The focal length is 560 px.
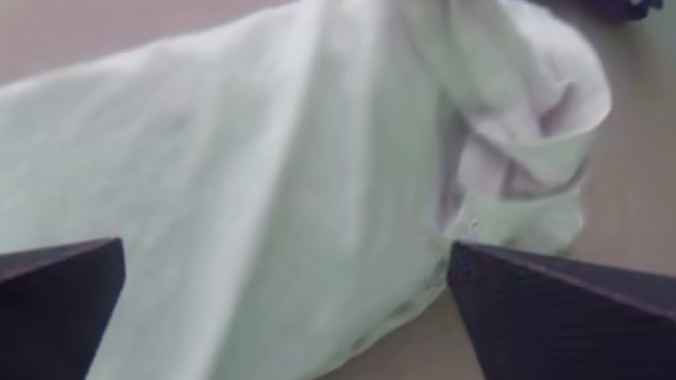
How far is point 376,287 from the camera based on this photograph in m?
0.221

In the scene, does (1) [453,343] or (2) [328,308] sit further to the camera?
(1) [453,343]

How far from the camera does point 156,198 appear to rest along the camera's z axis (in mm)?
181

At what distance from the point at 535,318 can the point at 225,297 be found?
122 mm

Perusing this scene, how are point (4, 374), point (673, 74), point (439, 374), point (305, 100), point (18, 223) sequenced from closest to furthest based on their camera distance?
point (4, 374) < point (18, 223) < point (305, 100) < point (439, 374) < point (673, 74)

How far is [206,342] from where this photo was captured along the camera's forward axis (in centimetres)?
17.6

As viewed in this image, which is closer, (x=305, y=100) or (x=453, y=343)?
(x=305, y=100)

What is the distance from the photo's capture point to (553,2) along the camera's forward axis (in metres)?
0.475

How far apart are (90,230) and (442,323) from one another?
18.2 centimetres

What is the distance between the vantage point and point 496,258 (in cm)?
9.5

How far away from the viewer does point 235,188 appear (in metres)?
0.192

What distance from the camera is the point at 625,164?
42.8 centimetres

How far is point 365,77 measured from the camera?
217 millimetres

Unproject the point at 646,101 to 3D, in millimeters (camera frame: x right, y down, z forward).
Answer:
(316, -79, 498)

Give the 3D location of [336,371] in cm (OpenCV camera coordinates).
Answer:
(0.0, 8.2, 24.2)

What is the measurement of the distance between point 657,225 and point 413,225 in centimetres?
31.2

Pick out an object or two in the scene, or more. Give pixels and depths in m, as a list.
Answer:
- shirt (195, 151): 0.191 m

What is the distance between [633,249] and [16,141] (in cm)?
41.3
